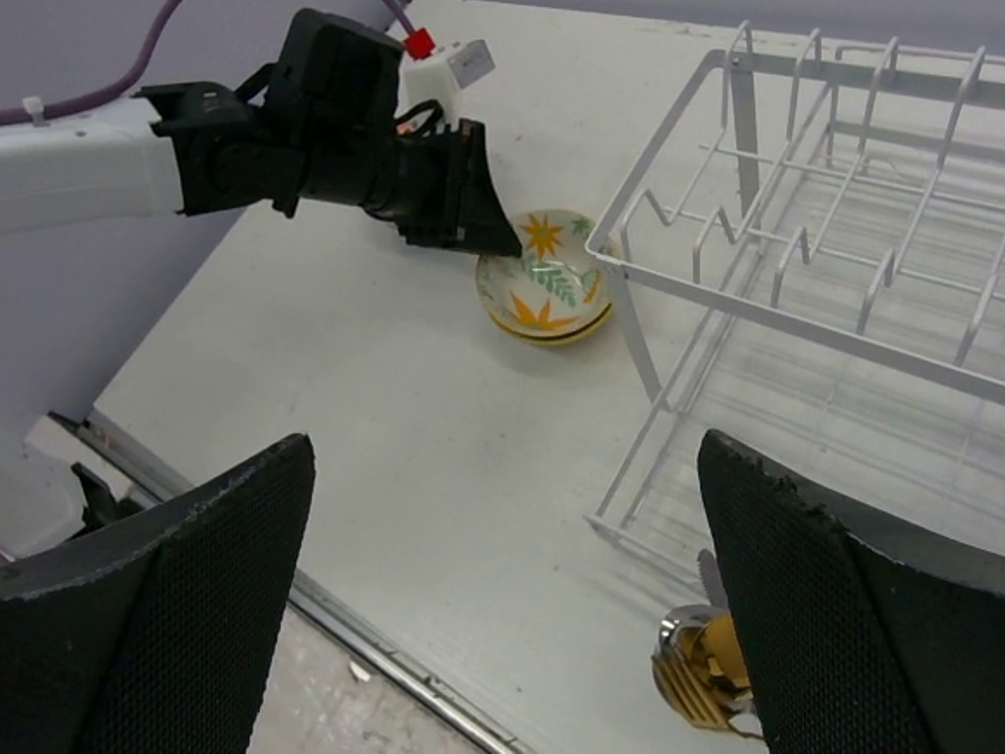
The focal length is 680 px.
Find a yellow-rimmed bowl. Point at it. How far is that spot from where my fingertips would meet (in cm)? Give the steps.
Where the fingertips would meet: pixel (506, 431), depth ≈ 14.9 cm
Yellow-rimmed bowl: pixel (543, 295), depth ≈ 60.2 cm
Forward = object depth − fingertip depth = 60.2 − 14.9 = 45.3 cm
Right of the fingertips ≈ 2.8 cm
Down from the fingertips ≈ -6.5 cm
Straight-line distance = √(forward² + right² + down²) = √(45.3² + 2.8² + (-6.5)²) = 45.8 cm
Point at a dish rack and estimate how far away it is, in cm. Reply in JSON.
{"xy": [924, 293], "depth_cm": 53.1}
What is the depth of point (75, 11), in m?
0.692
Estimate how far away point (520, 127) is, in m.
0.769
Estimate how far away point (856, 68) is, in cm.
35.2
